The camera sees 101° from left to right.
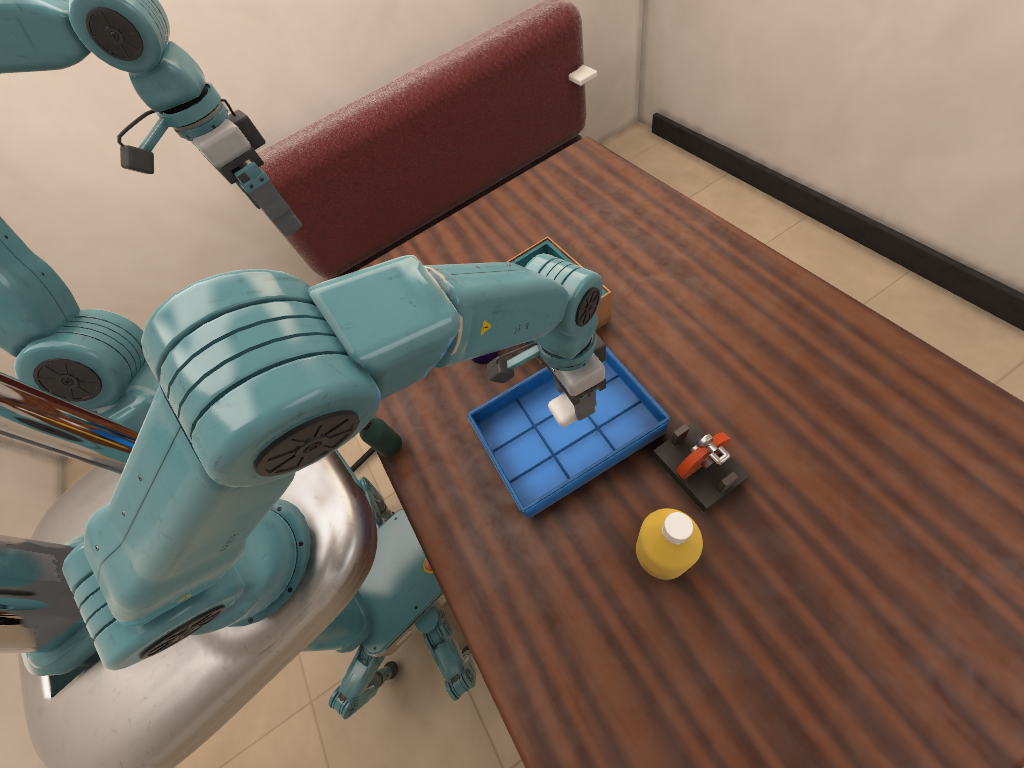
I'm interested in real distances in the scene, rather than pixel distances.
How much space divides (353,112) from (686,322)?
139.7 cm

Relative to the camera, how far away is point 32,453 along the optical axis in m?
1.94

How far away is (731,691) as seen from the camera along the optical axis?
57.2 cm

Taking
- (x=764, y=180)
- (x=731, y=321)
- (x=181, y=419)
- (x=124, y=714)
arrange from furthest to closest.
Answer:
1. (x=764, y=180)
2. (x=731, y=321)
3. (x=124, y=714)
4. (x=181, y=419)

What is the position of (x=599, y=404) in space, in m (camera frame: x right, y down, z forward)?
(0.168, 0.039, 0.817)

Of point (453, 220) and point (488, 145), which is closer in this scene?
point (453, 220)

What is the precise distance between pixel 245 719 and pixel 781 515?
1662 millimetres

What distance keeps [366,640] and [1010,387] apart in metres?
2.12

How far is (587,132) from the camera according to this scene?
235.5cm

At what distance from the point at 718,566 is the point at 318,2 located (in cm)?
199.0

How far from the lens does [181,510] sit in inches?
9.60

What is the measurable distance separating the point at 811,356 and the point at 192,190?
2.04 meters

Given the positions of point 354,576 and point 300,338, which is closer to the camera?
point 300,338

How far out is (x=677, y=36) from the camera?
1966mm

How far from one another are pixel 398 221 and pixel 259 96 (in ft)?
1.99

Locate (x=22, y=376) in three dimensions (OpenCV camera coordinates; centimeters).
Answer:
(-61.9, -0.9, 53.8)

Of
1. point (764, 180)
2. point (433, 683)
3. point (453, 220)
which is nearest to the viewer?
point (453, 220)

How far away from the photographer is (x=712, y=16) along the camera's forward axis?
1779mm

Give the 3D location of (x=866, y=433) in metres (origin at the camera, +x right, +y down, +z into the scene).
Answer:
(0.582, 0.081, 0.699)

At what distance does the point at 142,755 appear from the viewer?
49.1 cm

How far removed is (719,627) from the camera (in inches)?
23.99

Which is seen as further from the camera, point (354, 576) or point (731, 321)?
point (731, 321)

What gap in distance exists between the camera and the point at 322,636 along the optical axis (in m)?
0.97
